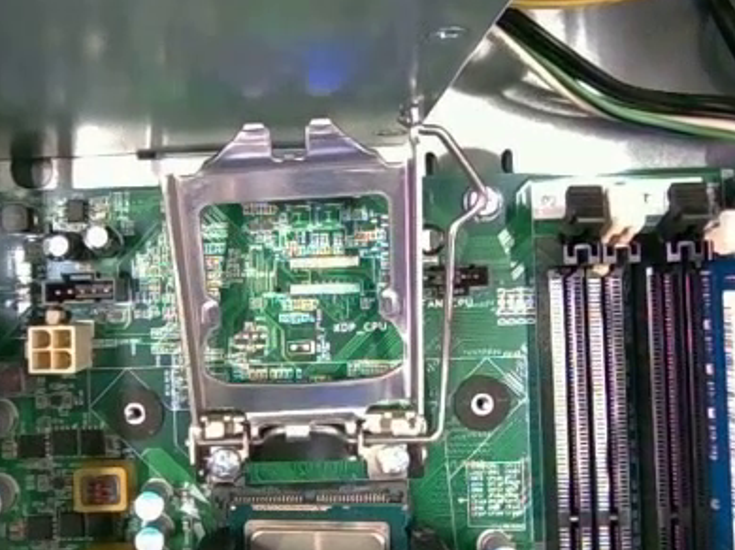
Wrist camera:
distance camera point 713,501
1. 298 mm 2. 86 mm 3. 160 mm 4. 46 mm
3.
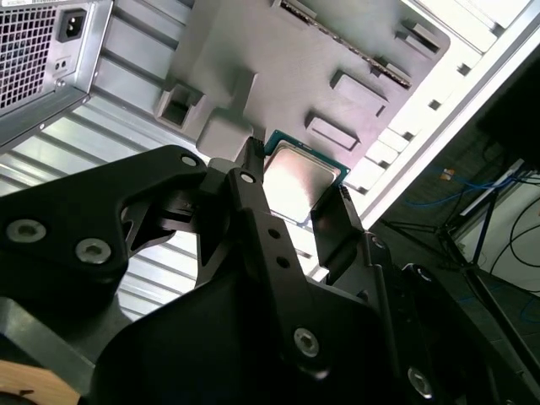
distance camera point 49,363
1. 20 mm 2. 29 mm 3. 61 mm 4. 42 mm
3.
